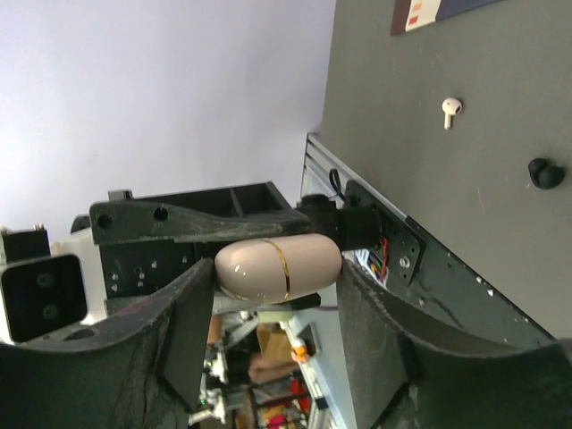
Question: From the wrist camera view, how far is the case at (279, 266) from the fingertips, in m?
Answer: 0.023 metres.

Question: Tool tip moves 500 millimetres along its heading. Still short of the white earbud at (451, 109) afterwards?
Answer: Nope

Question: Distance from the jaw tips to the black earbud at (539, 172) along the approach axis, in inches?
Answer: Around 4.8 inches forward.

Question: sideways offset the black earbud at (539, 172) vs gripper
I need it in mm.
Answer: I'd say 203 millimetres to the right.

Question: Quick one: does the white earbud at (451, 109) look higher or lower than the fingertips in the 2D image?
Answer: The white earbud at (451, 109) is higher in the 2D image.

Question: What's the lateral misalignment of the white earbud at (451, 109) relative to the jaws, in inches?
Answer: Something like 6.8 inches to the right.

